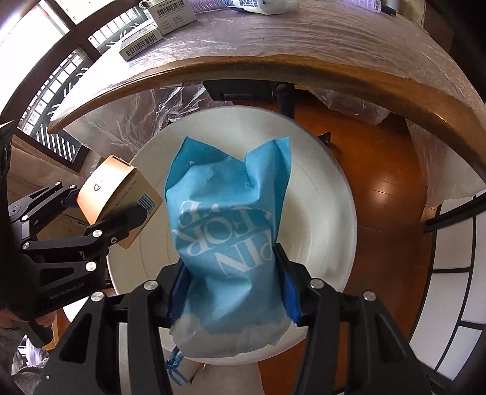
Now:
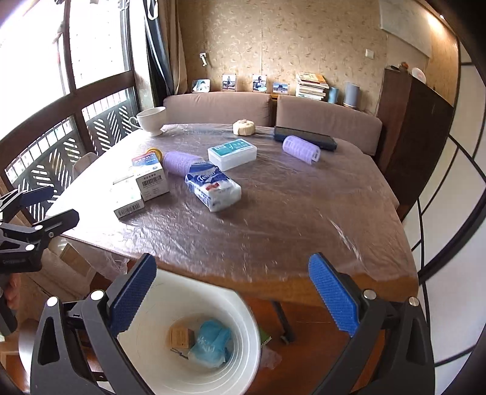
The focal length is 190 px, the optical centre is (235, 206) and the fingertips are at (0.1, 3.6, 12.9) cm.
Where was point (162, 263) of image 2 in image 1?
[186, 61]
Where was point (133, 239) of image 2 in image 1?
[142, 63]
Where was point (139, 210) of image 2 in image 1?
[155, 43]
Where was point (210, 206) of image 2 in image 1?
[260, 5]
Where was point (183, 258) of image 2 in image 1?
[224, 48]
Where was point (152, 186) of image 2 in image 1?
[171, 14]
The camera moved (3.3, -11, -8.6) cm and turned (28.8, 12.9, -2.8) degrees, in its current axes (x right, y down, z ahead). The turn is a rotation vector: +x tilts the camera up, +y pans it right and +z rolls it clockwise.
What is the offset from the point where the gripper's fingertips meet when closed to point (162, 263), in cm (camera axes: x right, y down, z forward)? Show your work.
Same point in image 1: (186, 61)
Lens distortion: too large to triangulate
Depth by eye ≈ 20.9 cm
Right of the camera ≈ -8.8 cm
Down from the camera ≈ 6.8 cm
Offset = (right, down, depth) - fingertips = (-8.8, 6.8, 20.9) - (0.1, 3.6, 12.9) = (-8.9, 3.2, 8.0) cm
Between the fingers? no
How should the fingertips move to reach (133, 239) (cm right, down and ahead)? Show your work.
Same point in image 1: (142, 63)
Lens distortion: too large to triangulate
Depth by eye ≈ 23.3 cm
Right of the camera ≈ -14.2 cm
Down from the camera ≈ 4.5 cm
Offset = (right, down, depth) - fingertips = (-14.2, 4.5, 23.3) - (0.1, 3.6, 12.9) = (-14.3, 0.9, 10.4) cm
Between the fingers? no
